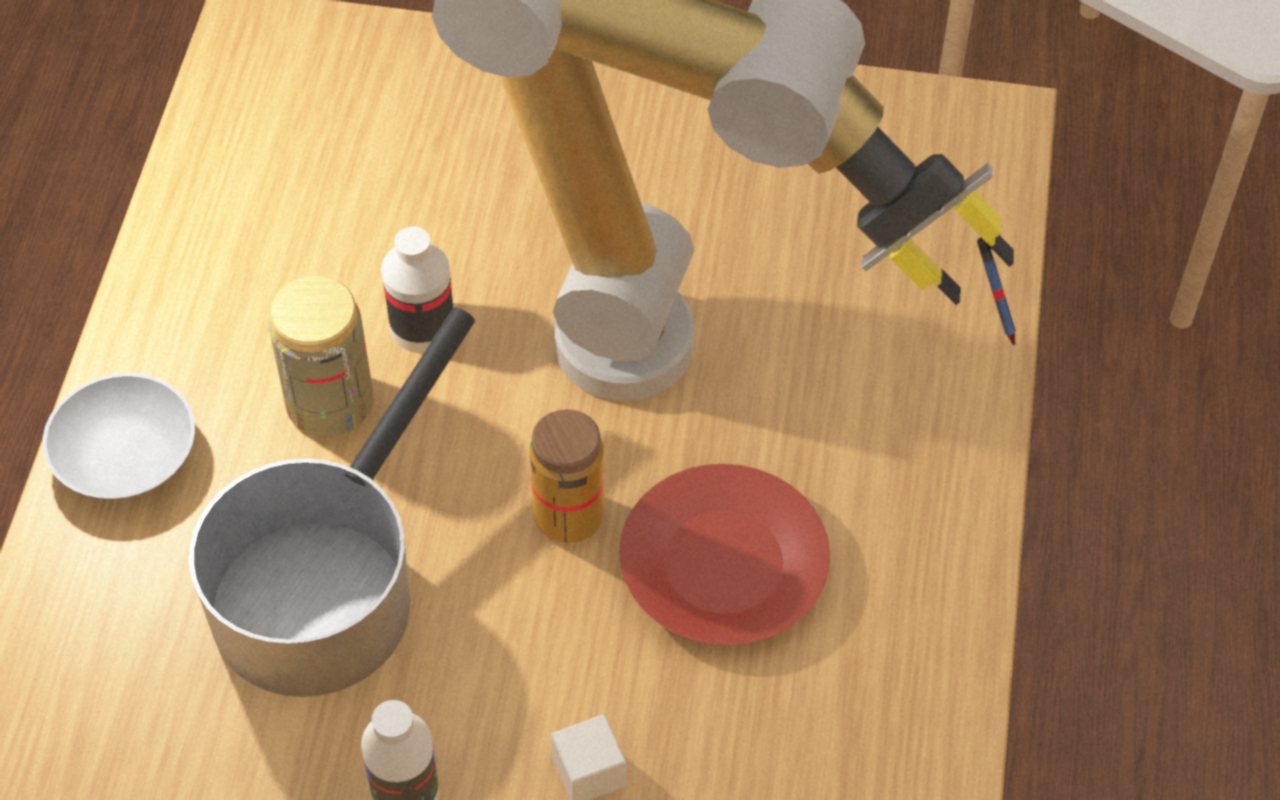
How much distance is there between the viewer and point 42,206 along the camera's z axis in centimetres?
299.0

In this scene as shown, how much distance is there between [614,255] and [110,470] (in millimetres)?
475

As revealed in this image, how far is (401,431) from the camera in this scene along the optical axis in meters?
1.888

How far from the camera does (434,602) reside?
1.906 metres

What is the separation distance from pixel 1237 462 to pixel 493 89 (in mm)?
1087

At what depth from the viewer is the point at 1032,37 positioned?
10.405 ft

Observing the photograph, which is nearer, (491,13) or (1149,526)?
(491,13)

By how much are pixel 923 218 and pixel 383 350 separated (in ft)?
1.748

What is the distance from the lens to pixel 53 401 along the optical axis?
2.814m

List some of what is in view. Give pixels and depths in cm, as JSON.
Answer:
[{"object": "jar", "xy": [321, 356], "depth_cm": 190.0}]

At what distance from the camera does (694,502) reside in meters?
1.952

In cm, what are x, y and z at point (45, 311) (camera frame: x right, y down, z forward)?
(-74.8, -11.1, 289.3)

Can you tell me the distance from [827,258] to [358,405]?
0.457m

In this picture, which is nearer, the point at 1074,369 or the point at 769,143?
the point at 769,143

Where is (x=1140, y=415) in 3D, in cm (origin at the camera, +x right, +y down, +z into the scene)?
(61.2, 1.9, 281.2)

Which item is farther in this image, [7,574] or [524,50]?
[7,574]

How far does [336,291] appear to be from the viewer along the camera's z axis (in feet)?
6.283

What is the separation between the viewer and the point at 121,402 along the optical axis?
2002 mm
